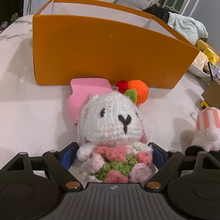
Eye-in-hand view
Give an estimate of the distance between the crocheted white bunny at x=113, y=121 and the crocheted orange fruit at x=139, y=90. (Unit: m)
0.112 m
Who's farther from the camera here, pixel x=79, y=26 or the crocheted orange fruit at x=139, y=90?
The crocheted orange fruit at x=139, y=90
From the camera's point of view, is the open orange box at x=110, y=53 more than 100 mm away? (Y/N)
Y
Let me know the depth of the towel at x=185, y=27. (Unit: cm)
62.4 cm
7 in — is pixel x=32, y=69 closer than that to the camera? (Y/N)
N
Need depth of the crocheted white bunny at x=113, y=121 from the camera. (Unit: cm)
11.0 cm
